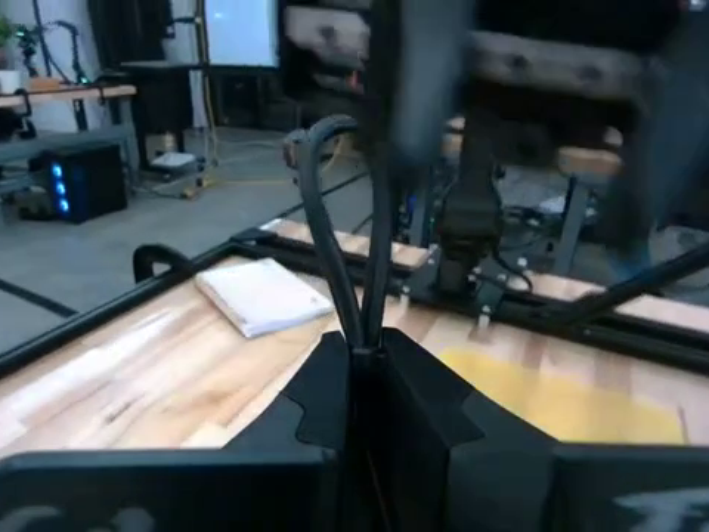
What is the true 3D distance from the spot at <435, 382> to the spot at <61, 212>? approximately 374.8 cm
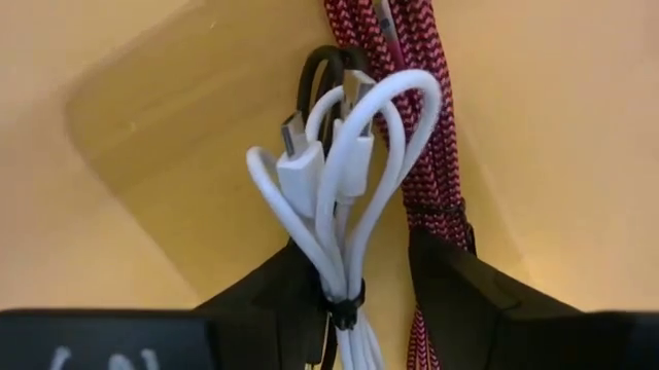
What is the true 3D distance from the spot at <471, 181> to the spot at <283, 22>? approximately 7.7 cm
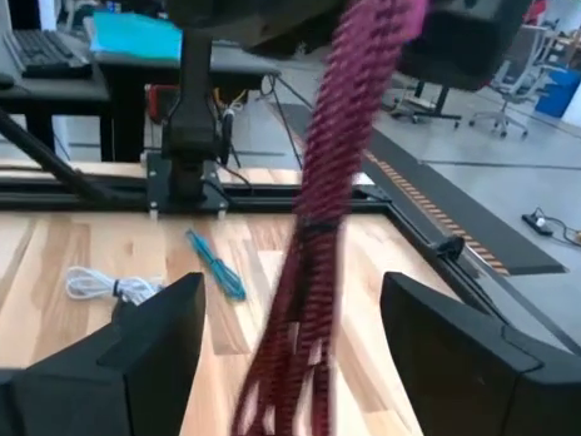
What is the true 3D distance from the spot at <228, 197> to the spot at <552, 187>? approximately 365.5 cm
